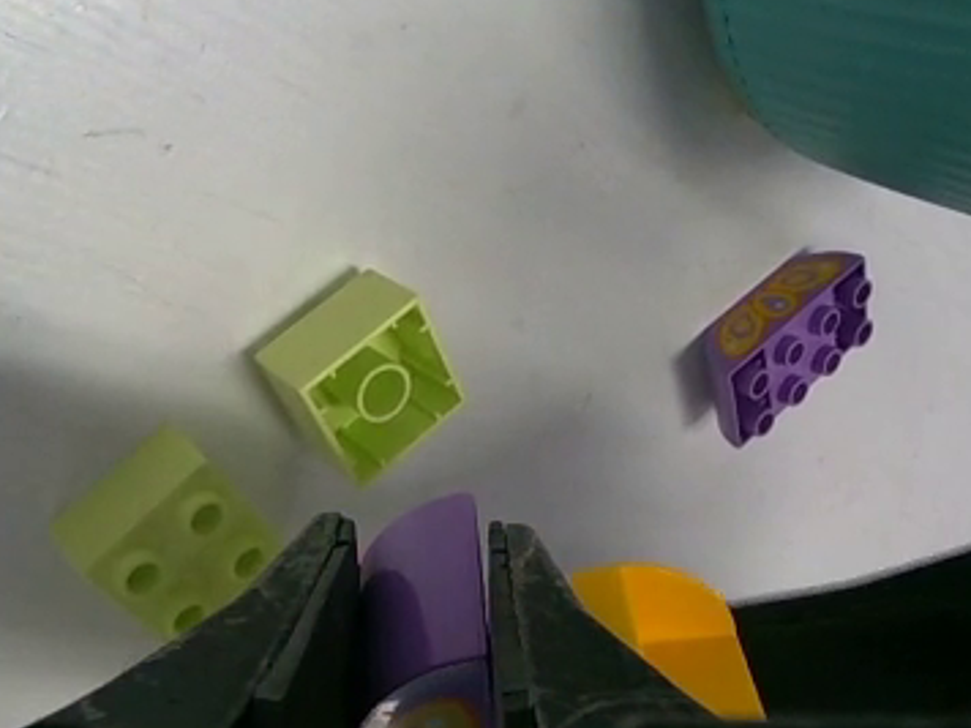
To place the purple brick at (792,331) at the lime green studded brick at (355,366), the robot would have to move it horizontally to the left in the image.
the purple brick at (792,331) is the destination; in depth from the camera, the yellow block at (653,606) goes farther
Carrying the lime green studded brick at (355,366) to the yellow block at (653,606) means a horizontal move to the right in the frame.
The yellow block at (653,606) is the target; the vertical direction the purple brick at (792,331) needs to travel in the image is down.
Sliding the yellow block at (653,606) over to the lime green studded brick at (355,366) would move it in the image in this vertical direction: up.
